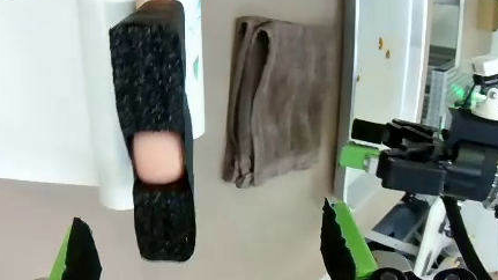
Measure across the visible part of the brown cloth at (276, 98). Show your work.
Real size ≈ 16.1 cm
Opposite edges: (269, 178), (283, 22)
Size in the image = √((283 - 269)² + (178 - 22)²) = 157 px
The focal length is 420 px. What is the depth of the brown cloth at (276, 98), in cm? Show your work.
Depth = focal length · real size / size in the image = 420 · 16.1 / 157 = 43.1 cm
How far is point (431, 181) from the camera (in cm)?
33.5
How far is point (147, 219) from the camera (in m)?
0.134
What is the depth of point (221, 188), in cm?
39.7
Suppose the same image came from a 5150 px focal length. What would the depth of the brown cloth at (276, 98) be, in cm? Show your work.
Depth = focal length · real size / size in the image = 5150 · 16.1 / 157 = 528.1 cm
